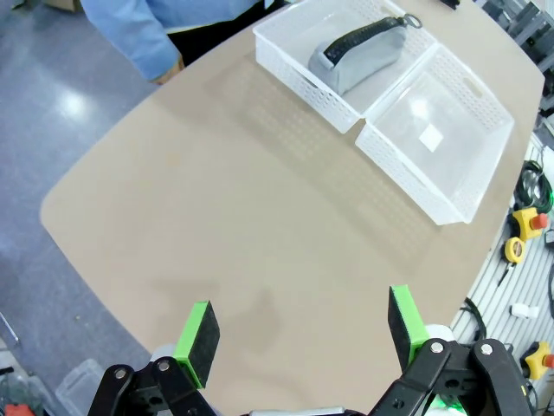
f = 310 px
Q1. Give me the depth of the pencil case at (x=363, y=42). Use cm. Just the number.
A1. 42.9

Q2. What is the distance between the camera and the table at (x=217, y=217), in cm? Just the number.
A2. 41.8

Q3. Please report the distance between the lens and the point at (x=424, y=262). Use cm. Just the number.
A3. 45.4

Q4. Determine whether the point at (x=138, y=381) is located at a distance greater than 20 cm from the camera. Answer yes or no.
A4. No.

